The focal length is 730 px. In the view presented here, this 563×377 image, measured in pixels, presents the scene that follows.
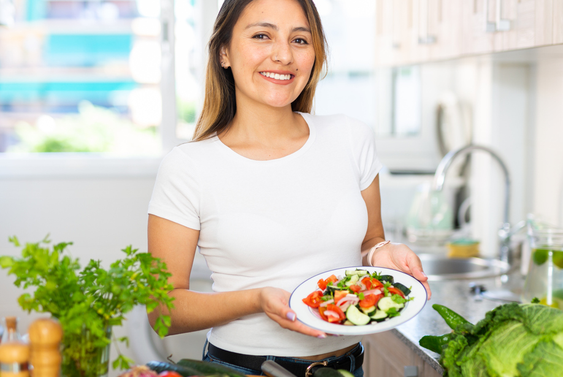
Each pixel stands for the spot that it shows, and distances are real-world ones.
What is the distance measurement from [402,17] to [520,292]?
1.11 metres

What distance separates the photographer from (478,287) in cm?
214

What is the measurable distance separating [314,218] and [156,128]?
6.22ft

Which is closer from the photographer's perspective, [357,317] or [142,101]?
[357,317]

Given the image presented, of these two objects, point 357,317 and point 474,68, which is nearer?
point 357,317

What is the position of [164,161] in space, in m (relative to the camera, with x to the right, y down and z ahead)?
(-0.24, -0.05, 1.48)

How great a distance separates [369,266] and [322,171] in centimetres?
22

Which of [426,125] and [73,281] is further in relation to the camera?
[426,125]

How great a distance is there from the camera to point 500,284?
222 centimetres

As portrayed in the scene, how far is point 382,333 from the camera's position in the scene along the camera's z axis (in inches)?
81.3

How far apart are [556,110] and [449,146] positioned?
3.06ft

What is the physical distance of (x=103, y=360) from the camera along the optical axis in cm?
111

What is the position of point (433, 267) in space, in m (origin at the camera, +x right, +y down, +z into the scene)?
(0.55, 0.28, 2.62)

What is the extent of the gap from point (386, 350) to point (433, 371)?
37cm

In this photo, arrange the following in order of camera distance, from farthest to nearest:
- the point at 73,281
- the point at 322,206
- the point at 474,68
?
the point at 474,68 > the point at 322,206 > the point at 73,281

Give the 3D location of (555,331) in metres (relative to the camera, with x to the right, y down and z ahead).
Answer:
(0.41, 0.22, 1.10)

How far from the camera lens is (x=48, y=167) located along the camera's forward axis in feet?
9.97

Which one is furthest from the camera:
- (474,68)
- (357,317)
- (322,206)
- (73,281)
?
(474,68)

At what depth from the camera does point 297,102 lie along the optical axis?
1.71 meters

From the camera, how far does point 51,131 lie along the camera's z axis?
330 centimetres

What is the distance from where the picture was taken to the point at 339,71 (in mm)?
3434

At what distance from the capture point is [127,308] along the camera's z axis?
1.04 m

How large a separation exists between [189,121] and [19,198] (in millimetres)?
780
